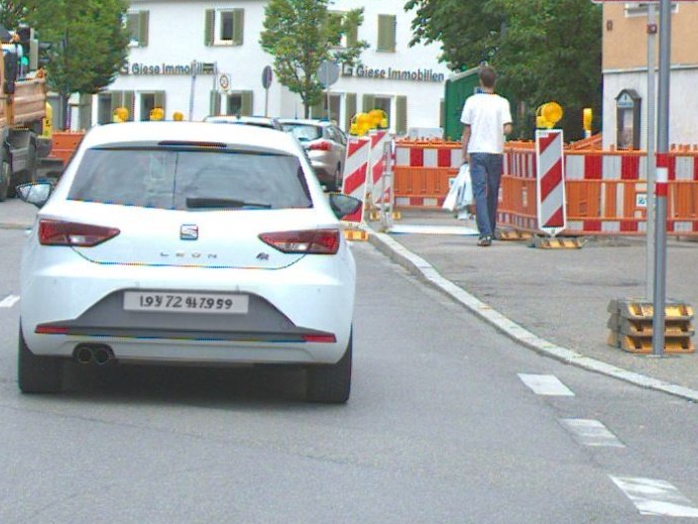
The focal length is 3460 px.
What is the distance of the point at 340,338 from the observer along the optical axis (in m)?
17.0

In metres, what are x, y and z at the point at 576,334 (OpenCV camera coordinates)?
(1.64, 0.52, 25.04)

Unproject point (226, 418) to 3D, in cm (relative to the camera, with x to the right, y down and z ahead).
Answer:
(-62, 78, 1739)

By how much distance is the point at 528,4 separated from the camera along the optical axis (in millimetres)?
50505

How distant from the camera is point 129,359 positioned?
55.6ft

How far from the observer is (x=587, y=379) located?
2146cm

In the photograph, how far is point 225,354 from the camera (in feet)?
55.5

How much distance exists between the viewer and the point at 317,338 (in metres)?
17.0

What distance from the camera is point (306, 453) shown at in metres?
15.8

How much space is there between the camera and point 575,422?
1826 centimetres

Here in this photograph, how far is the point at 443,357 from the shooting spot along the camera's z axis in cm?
2230
